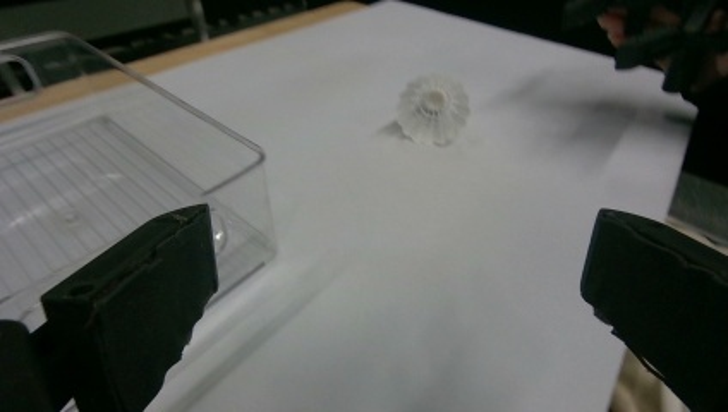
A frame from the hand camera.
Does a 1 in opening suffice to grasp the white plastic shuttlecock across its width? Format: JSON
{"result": false}
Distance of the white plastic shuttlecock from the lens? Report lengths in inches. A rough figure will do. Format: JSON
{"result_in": 13}
